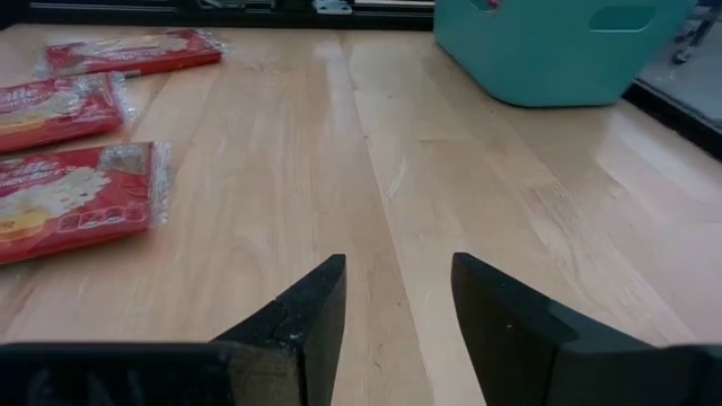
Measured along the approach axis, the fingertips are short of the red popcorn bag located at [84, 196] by 100 millimeters.
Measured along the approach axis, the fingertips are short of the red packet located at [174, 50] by 338 millimeters.
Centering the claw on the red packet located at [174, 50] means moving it 220 millimeters to the left and 75 millimeters up.
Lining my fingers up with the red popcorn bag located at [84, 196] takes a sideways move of 172 millimeters to the left.
